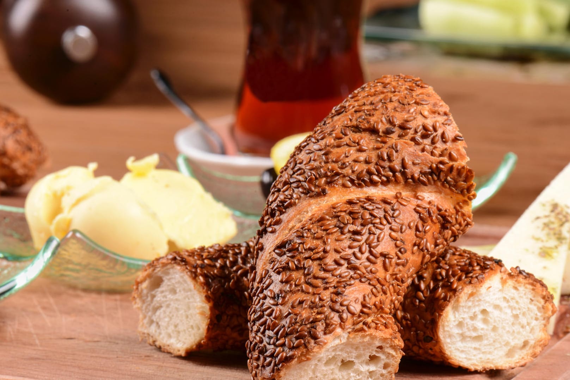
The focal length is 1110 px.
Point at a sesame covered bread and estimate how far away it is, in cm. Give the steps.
Pixel: (475, 313)
Endpoints: (396, 311), (549, 318)
Span in pixels = √((549 − 396)² + (318 − 311)²) = 153 px
Real span ≈ 4.9 cm
Distance from the camera = focal length × real span ÷ span in pixels = 1110 × 4.9 ÷ 153 = 35.5 cm
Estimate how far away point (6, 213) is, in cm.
46.0
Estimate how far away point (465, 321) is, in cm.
35.5
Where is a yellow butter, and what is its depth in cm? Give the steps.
Pixel: (111, 219)
Endpoints: (62, 198), (167, 243)
Span in pixels = √((167 − 62)² + (243 − 198)²) = 114 px
Real span ≈ 4.4 cm
Distance from the camera = focal length × real span ÷ span in pixels = 1110 × 4.4 ÷ 114 = 42.8 cm
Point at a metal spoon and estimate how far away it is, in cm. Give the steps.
Pixel: (187, 110)
Endpoints: (151, 69), (224, 154)
Span in pixels = √((224 − 151)² + (154 − 69)²) = 112 px
Real span ≈ 6.3 cm
Distance from the camera = focal length × real span ÷ span in pixels = 1110 × 6.3 ÷ 112 = 62.4 cm
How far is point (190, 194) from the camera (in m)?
0.456
